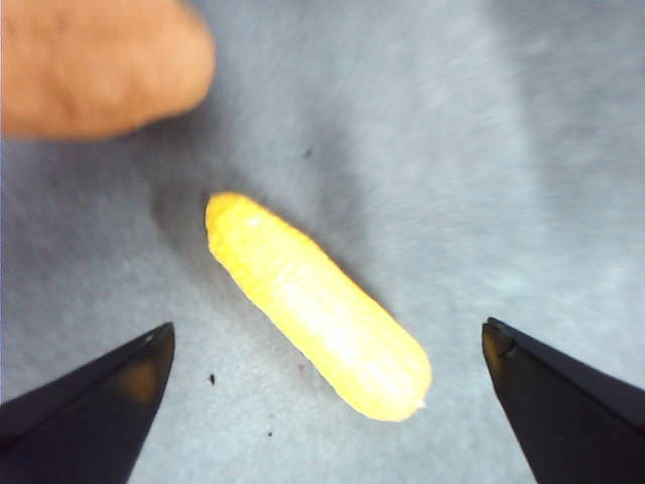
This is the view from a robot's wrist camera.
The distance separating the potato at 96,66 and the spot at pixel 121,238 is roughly 3.0 inches.
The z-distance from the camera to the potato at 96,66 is 6.5 inches.
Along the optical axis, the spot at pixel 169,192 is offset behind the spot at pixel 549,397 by 4.6 inches.
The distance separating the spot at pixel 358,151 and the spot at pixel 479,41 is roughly 4.9 inches.
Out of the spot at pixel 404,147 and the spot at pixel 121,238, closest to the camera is the spot at pixel 121,238.
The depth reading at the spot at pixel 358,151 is 10.2 inches.
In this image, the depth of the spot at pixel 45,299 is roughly 7.6 inches.
